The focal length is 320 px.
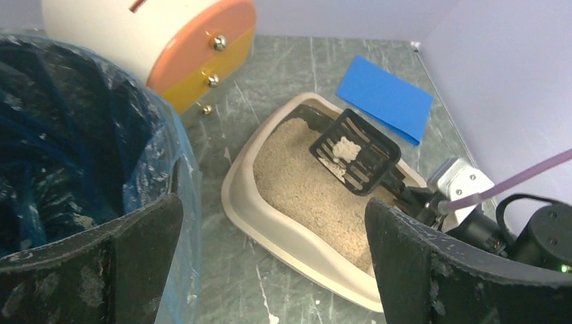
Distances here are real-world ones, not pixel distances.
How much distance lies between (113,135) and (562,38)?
2.725ft

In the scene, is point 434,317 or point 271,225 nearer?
point 434,317

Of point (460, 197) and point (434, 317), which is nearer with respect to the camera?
point (434, 317)

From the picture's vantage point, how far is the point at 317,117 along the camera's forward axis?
607 millimetres

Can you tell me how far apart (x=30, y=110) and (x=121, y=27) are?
0.417 ft

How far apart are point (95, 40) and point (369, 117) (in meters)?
0.560

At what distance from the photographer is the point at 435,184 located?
319mm

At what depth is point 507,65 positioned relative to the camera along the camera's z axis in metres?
0.736

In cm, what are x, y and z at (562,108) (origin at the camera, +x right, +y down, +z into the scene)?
(57.4, -11.1, 65.0)

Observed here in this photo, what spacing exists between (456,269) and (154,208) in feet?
0.331

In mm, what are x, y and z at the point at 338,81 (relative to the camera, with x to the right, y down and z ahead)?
(125, -191, 751)

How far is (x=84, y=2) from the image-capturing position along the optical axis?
352 mm

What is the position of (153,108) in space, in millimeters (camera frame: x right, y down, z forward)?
(-111, -45, 266)

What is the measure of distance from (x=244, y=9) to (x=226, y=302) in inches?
16.48

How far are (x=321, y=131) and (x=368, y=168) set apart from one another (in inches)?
6.91

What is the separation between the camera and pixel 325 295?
1.728ft

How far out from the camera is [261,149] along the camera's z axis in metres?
0.566

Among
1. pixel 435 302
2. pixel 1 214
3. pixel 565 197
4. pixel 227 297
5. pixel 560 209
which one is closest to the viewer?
pixel 435 302

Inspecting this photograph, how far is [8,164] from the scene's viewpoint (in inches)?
13.65

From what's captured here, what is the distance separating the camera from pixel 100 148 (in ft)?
1.087

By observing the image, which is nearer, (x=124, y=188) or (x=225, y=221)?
(x=124, y=188)

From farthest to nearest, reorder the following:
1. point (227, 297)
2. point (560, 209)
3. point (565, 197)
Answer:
point (565, 197), point (227, 297), point (560, 209)

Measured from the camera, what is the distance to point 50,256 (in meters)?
0.075
